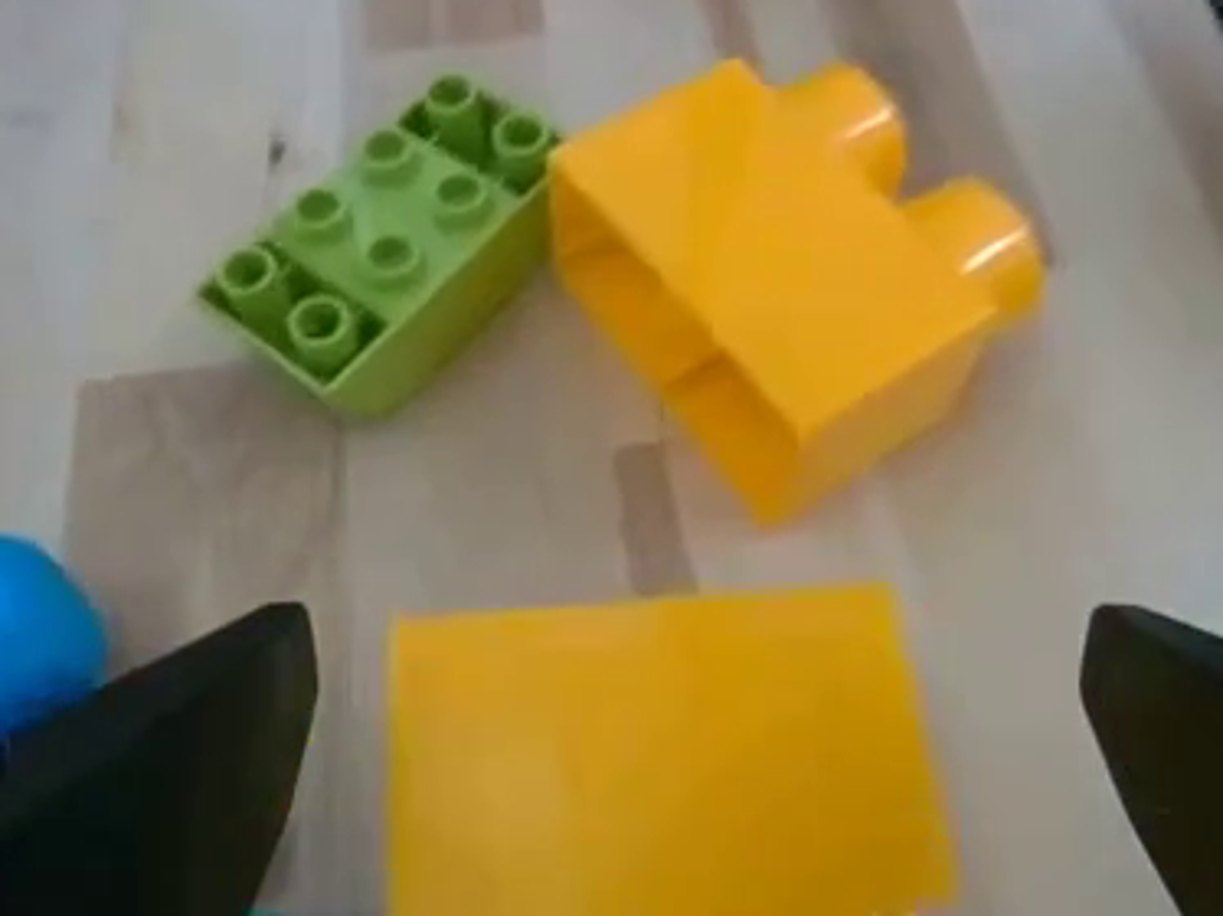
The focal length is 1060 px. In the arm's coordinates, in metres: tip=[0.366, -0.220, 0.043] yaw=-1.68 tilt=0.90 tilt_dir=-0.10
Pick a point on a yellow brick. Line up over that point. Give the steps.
Yellow brick: pixel (658, 760)
Spot straight below the gripper: (702, 723)
Gap right in the image: about -0.006 m
Gap up in the image: about -0.005 m
Image right, in the arm's axes = (cos(yaw), sin(yaw)) = (cos(-1.68), sin(-1.68)) = (-0.109, -0.994)
Image up, in the arm's axes = (-sin(yaw), cos(yaw)) = (0.994, -0.109)
Move = gap right * image right + gap up * image up = -0.006 * (-0.109, -0.994) + (-0.005) * (0.994, -0.109) = (-0.004, 0.007) m
New position = tip + move = (0.366, -0.220) + (-0.004, 0.007) = (0.362, -0.213) m
Distance to move = sqrt((-0.004)^2 + 0.007^2) = 0.008 m
Lined up before the move (within 0.02 m)? 0.008 < 0.02, so yes
